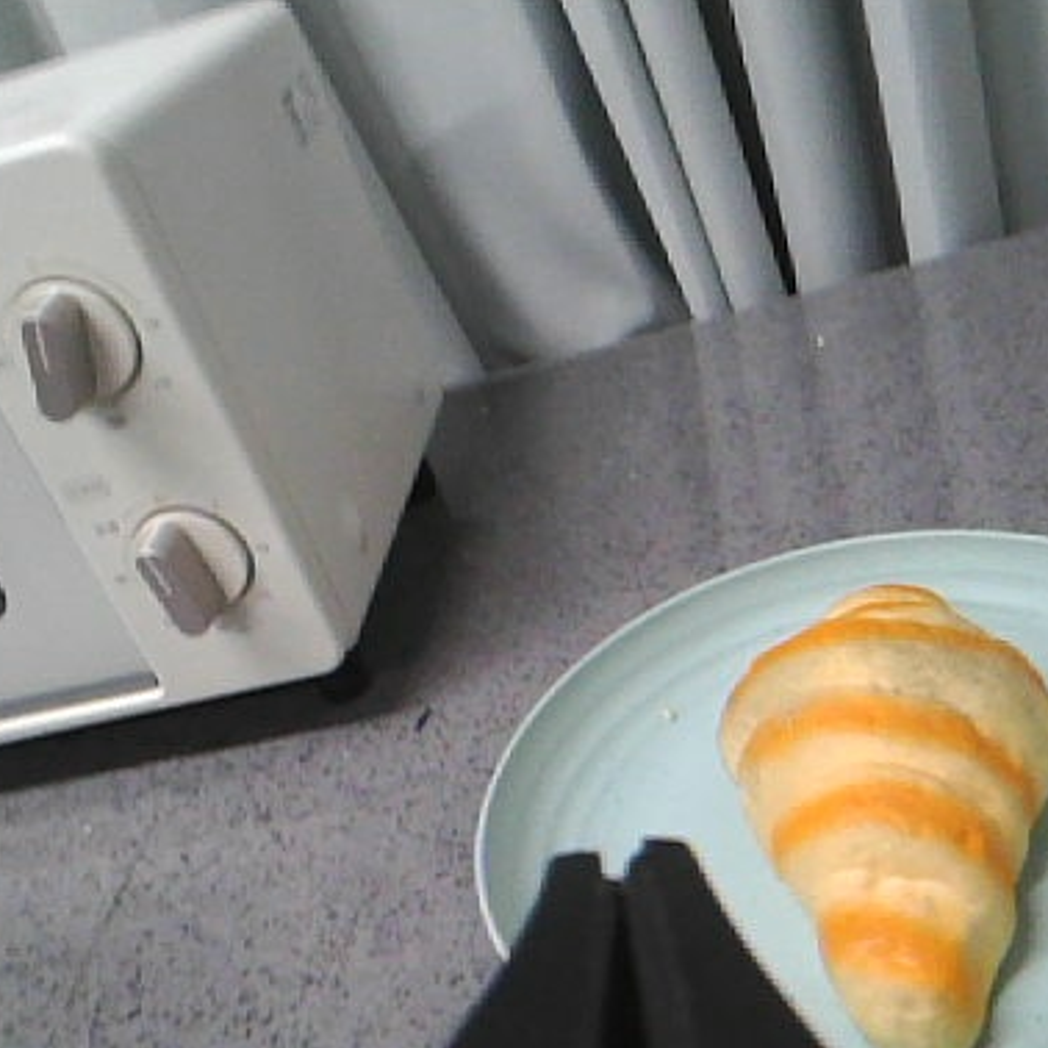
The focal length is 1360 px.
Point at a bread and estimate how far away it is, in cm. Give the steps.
Pixel: (891, 738)
Endpoints: (826, 614), (1003, 956)
Size in pixels = sqrt((1003 - 826)**2 + (956 - 614)**2) = 385 px
Real size ~ 9.3 cm
Distance = focal length * real size / size in pixels = 1360 * 9.3 / 385 = 32.9 cm
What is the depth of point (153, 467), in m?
0.402
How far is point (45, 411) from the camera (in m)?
0.377
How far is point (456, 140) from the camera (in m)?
0.660
